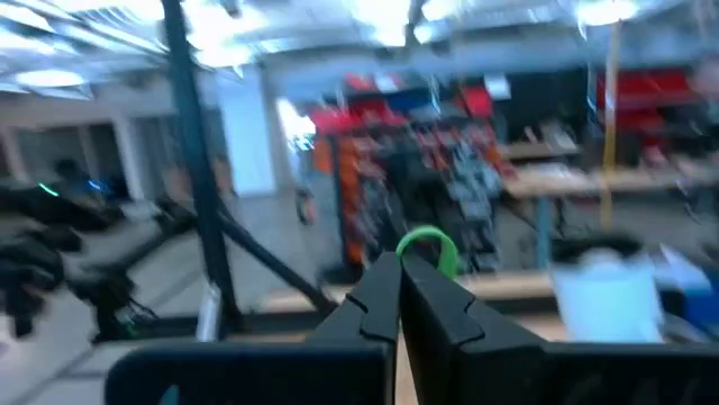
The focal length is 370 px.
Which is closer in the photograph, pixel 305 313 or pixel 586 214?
pixel 305 313

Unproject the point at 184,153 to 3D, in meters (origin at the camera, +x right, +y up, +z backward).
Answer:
(-0.299, 0.086, -0.615)

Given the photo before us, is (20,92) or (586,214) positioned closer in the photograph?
(586,214)

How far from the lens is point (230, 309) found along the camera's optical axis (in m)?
0.67

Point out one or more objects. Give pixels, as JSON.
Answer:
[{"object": "green rubber band", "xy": [427, 242]}]

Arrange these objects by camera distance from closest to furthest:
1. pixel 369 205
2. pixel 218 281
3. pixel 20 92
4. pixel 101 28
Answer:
pixel 218 281 → pixel 369 205 → pixel 101 28 → pixel 20 92

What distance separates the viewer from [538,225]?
8.341ft

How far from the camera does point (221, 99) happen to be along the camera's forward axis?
4955 mm

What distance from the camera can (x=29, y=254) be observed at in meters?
0.58

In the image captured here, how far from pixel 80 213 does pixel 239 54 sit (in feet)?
15.69

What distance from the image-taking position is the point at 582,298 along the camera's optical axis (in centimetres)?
40.9

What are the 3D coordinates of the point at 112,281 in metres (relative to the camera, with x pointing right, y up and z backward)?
(-0.470, -0.146, -0.683)

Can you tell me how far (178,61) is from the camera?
0.59 m

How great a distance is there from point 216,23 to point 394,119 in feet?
10.40

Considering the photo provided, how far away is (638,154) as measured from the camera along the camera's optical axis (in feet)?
7.42

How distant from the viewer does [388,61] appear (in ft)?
14.94

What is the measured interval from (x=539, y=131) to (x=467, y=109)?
2728 mm

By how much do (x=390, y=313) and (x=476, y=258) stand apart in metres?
2.35
